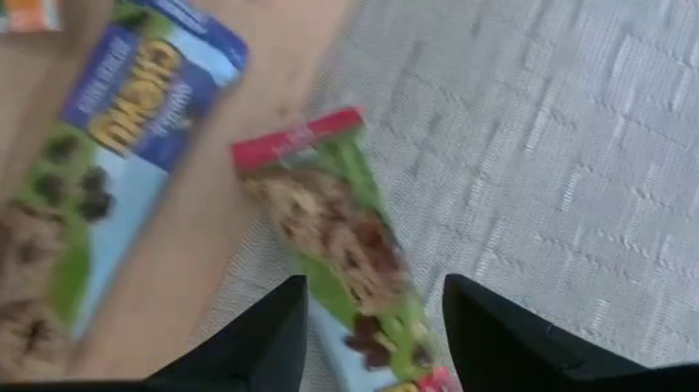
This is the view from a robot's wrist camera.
For the jaws to reach the blue-wrapped bar at (x=77, y=206), they need to travel 8 cm to the left, 2 cm up and 0 cm forward.
Ignoring sideways offset, the red-and-green granola bar at (x=349, y=270) is ahead of the fingertips along the gripper's axis by 1 cm.
